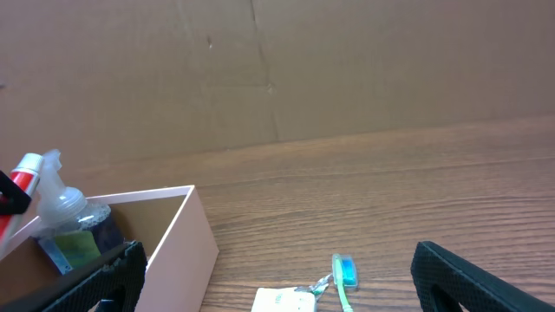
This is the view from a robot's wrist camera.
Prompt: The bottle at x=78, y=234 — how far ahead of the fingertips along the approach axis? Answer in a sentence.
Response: Looking down the gripper's axis, the fingertips are behind the bottle at x=78, y=234 by 6.4 in.

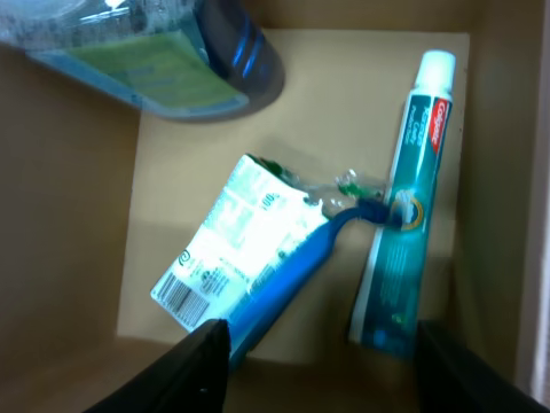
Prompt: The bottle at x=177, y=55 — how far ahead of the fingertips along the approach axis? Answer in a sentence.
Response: Looking down the gripper's axis, the fingertips are behind the bottle at x=177, y=55 by 2.7 in.

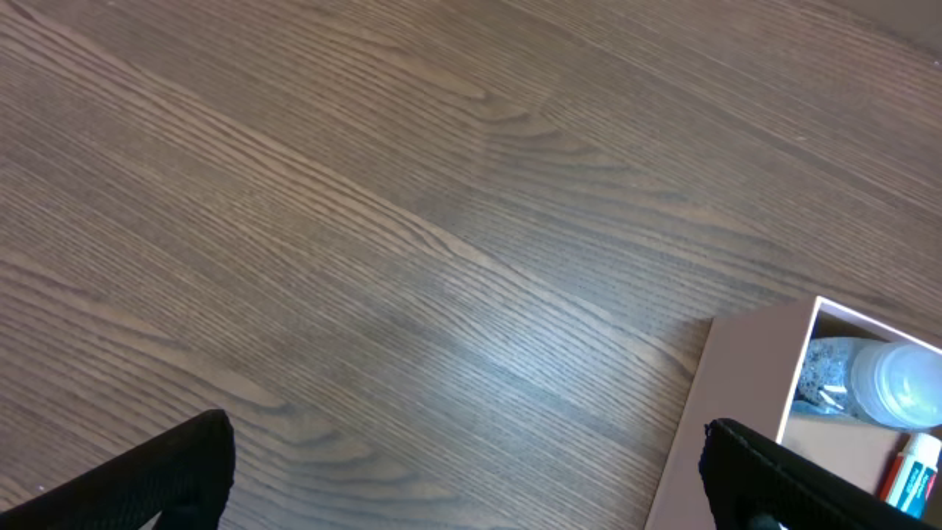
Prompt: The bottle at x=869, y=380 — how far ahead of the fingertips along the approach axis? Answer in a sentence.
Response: Looking down the gripper's axis, the fingertips are behind the bottle at x=869, y=380 by 4.7 in.

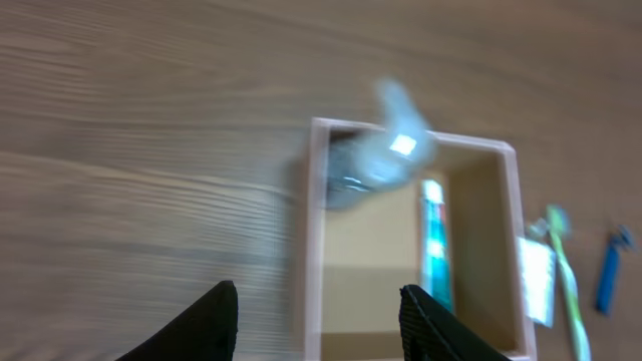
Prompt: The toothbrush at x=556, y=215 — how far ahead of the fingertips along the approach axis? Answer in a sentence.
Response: Looking down the gripper's axis, the fingertips are behind the toothbrush at x=556, y=215 by 11.4 in.

